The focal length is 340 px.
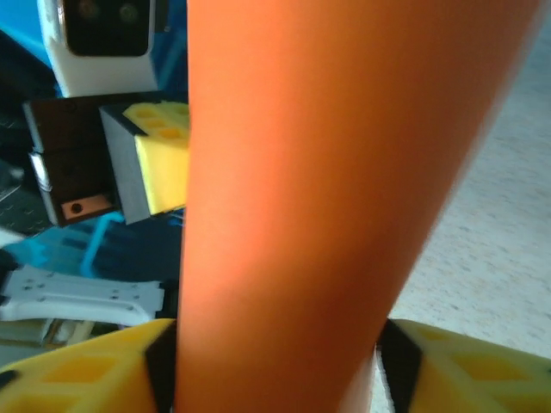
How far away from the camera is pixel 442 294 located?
320 mm

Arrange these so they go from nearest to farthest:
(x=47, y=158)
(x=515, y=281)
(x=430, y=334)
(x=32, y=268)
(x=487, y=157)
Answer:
(x=430, y=334) → (x=47, y=158) → (x=515, y=281) → (x=487, y=157) → (x=32, y=268)

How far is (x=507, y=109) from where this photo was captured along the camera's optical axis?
0.324 m

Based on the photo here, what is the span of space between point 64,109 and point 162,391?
0.141 metres

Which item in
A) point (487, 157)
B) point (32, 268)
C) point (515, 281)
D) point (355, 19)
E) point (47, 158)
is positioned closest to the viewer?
point (355, 19)

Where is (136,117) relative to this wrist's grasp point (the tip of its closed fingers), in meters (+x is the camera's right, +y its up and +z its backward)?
(-0.065, 0.076, -0.058)

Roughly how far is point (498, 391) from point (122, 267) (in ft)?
2.875

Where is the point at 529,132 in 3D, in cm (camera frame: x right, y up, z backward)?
(22.8, 7.1, -30.2)

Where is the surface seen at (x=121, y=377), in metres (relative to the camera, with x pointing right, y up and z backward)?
(-0.029, -0.031, -0.062)

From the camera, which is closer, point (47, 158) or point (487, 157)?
point (47, 158)

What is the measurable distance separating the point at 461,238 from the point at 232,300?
31.6cm

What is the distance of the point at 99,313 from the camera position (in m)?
0.471

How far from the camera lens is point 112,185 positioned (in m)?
0.185

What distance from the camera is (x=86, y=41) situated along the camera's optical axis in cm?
15.7

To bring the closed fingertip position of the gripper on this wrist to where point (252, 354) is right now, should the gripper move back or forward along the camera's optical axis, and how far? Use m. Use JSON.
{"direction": "back", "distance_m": 0.024}

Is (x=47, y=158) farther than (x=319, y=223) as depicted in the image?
Yes

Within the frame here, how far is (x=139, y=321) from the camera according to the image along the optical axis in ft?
1.606

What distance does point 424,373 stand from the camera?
0.067 m

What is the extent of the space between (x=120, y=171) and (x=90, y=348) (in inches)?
4.01

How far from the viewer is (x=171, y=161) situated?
0.137 m

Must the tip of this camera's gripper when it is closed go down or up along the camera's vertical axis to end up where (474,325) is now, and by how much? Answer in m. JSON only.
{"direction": "down", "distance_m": 0.065}

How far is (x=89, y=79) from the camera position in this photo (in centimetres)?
16.9

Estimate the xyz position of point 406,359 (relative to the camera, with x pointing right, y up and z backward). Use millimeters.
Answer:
(29, -34, -75)

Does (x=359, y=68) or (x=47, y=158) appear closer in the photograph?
(x=359, y=68)

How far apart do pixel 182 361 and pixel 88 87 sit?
153 millimetres

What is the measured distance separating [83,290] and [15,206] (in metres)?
0.247

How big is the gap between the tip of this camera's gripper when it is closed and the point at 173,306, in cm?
46.2
